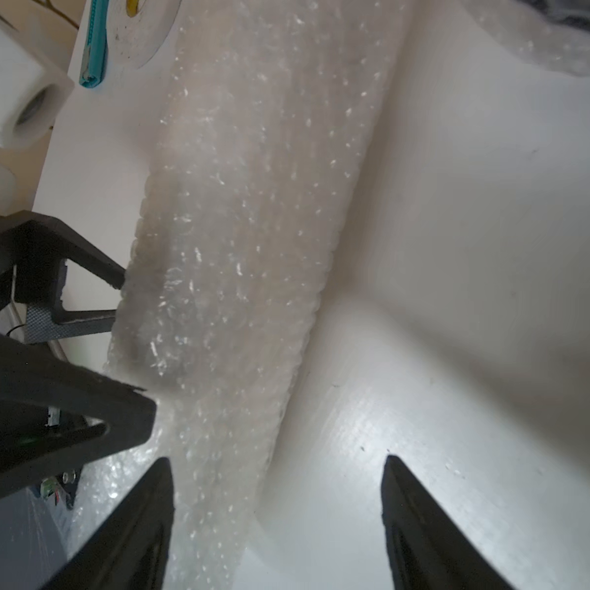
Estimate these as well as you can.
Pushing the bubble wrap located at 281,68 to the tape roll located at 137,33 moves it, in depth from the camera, farther
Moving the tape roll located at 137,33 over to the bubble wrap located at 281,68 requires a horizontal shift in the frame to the right.
